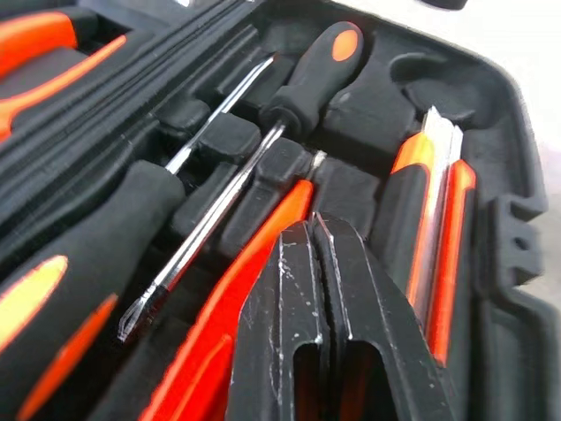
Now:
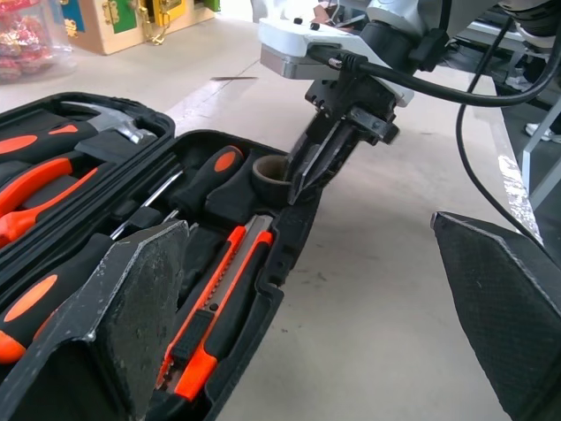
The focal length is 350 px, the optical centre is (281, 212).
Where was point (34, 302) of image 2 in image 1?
[14, 337]
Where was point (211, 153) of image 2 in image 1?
[307, 35]
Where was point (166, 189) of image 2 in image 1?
[251, 87]
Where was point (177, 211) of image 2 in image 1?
[282, 127]
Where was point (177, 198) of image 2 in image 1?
[282, 101]
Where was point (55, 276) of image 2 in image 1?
[61, 260]
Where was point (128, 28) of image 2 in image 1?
out of view
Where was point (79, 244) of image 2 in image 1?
[107, 184]
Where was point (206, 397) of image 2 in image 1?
out of view
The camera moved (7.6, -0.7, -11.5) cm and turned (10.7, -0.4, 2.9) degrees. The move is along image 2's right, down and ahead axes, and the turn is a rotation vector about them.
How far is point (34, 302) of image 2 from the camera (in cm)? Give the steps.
Match in image 1: (14, 337)
Lens distortion: too large to triangulate
Depth ≈ 17.8 cm
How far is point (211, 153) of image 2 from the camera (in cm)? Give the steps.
Match in image 1: (307, 35)
Lens distortion: small
Without the rotation = (307, 35) rotated by (-10.7, 0.4, -2.9) degrees = (301, 110)
Shift in x = 301 − 211 = 90 px
Pixels from centre = 301 − 281 = 20 px
Depth = (focal length × move right − pixels from centre × move ahead) / shift = (350 × 7.6 − 20 × (-11.5)) / 90 = (2660 − (-230)) / 90 = 2890 / 90 = 32.1 cm
